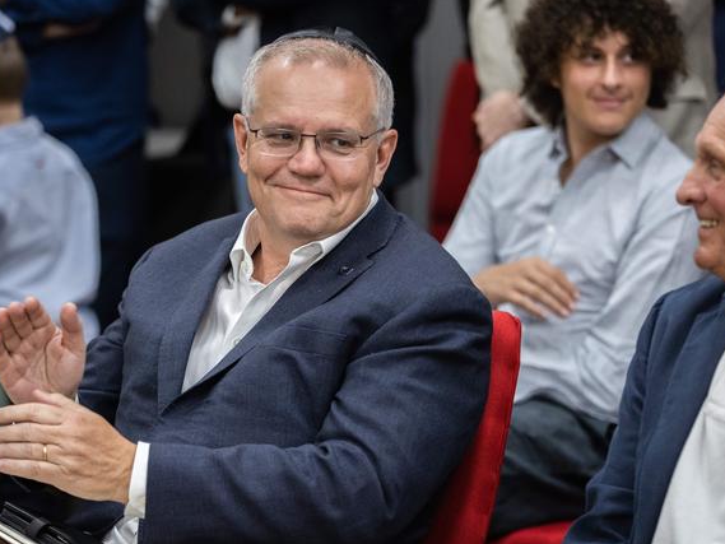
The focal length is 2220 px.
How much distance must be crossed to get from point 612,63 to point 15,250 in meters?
1.88

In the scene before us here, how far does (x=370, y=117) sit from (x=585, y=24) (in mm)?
1302

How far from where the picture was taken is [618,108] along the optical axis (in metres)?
4.52

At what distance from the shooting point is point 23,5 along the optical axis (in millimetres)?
6806

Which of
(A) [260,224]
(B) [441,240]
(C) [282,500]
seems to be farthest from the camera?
(B) [441,240]

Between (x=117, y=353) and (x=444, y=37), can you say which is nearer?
(x=117, y=353)

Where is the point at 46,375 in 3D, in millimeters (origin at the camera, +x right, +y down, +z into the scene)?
(-504, 165, 3539)

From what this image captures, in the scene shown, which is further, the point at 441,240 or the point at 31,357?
the point at 441,240

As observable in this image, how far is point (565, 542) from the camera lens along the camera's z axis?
3.37m

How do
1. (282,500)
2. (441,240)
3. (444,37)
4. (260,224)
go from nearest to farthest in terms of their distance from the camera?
1. (282,500)
2. (260,224)
3. (441,240)
4. (444,37)

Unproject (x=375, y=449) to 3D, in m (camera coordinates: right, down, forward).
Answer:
(0.02, 0.24, 3.05)

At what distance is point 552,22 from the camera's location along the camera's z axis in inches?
185

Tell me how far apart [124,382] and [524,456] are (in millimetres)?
965

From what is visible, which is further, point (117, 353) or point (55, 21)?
point (55, 21)

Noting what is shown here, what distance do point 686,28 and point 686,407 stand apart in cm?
185

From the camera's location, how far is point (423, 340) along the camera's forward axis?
10.4ft

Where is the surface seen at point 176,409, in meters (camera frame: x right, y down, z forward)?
(-0.28, 0.21, 3.33)

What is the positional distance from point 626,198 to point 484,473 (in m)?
1.29

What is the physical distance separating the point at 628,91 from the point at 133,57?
116 inches

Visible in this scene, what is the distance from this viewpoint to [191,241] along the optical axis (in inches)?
148

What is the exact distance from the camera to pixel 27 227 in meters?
5.77

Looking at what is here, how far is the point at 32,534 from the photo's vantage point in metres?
3.21

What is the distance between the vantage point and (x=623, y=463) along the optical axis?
131 inches
